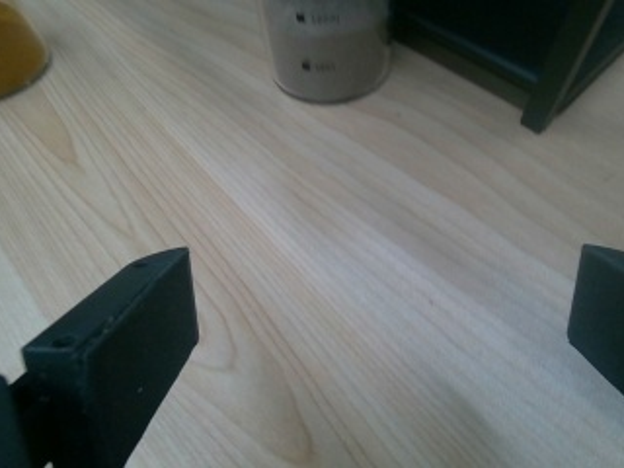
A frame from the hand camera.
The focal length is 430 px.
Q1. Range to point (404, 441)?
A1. Somewhere near 0.113 meters.

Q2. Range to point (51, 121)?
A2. Somewhere near 0.194 meters.

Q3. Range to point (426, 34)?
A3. Somewhere near 0.189 meters.

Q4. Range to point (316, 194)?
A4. Somewhere near 0.161 meters.

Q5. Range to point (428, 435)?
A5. Somewhere near 0.113 meters.

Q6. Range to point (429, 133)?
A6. Somewhere near 0.173 meters.

